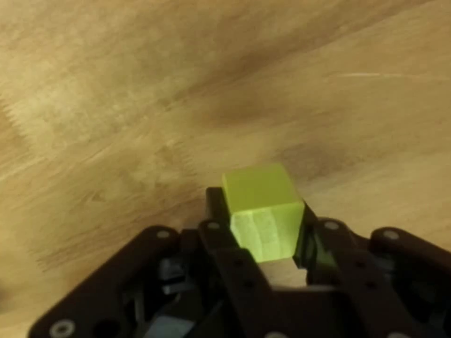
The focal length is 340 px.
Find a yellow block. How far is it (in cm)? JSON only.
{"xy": [267, 232], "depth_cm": 14.1}
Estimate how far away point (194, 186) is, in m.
0.218
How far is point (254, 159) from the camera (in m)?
0.208
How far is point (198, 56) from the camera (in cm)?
18.2
